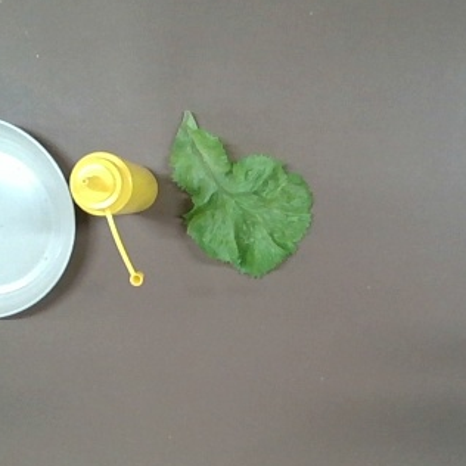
A crop window is centered on the green lettuce leaf. To re-center it on the yellow squeeze bottle seen at (111,186), which way should it slide, left or right?
A: left B: right
Answer:
A: left
Which vertical line of a 3x3 composition grid lies closer to the yellow squeeze bottle seen at (111,186): left or right?
A: left B: right
Answer:
A: left
